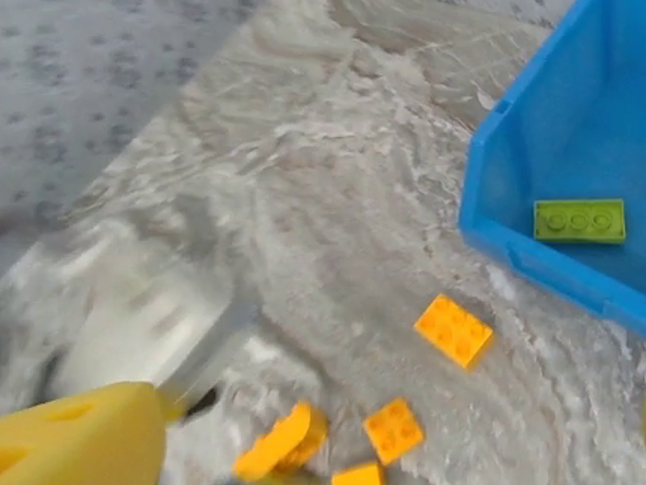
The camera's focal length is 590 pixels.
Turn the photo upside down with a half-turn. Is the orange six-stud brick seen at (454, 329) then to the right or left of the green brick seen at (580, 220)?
Right
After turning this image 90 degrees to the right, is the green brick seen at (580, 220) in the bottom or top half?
Bottom
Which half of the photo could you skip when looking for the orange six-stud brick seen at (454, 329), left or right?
Left
